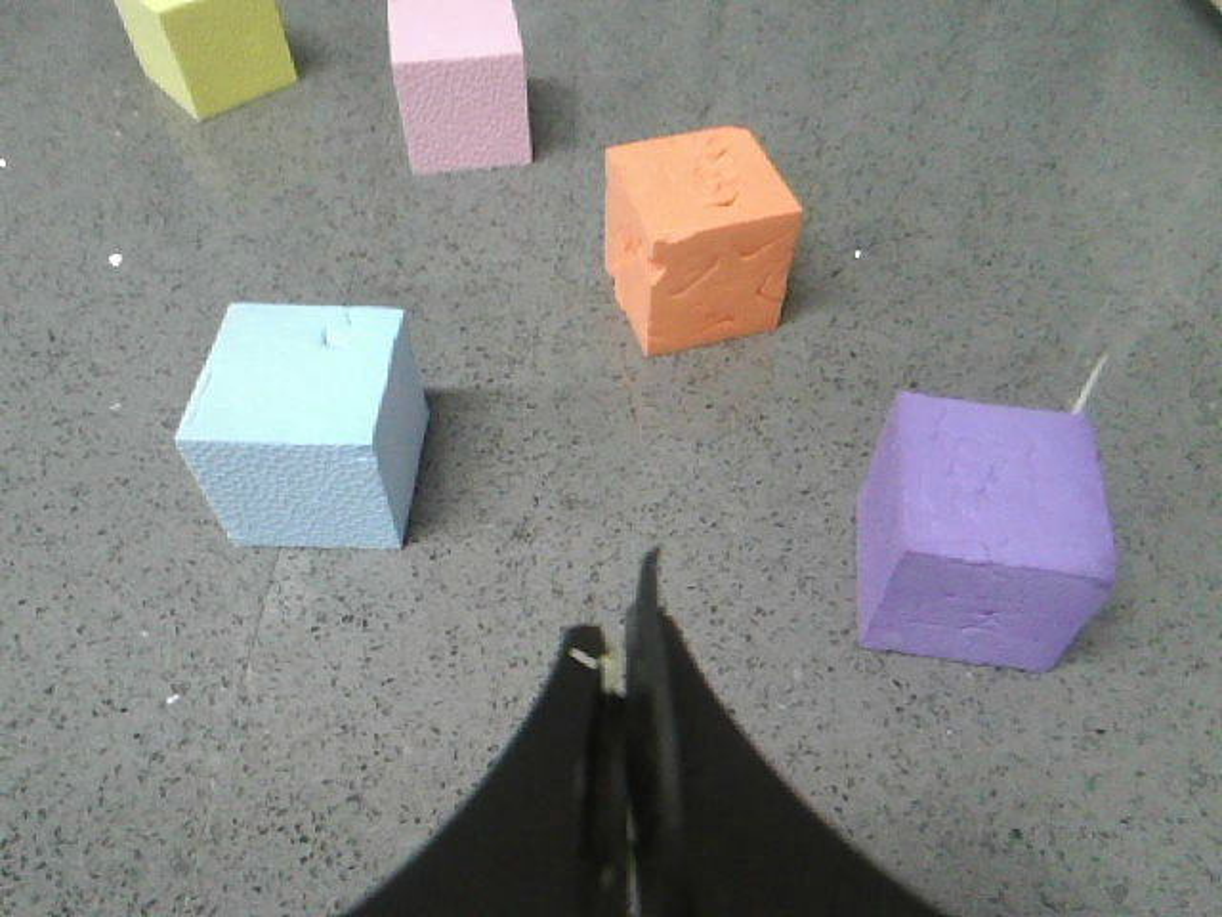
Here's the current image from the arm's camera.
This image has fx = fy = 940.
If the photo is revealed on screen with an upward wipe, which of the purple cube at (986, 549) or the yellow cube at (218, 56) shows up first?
the purple cube

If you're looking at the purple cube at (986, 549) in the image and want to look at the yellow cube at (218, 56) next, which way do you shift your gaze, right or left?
left

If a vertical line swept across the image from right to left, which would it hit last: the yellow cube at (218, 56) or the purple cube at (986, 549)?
the yellow cube

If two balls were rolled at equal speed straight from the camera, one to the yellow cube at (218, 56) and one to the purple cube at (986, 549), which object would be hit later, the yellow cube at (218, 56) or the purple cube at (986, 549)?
the yellow cube

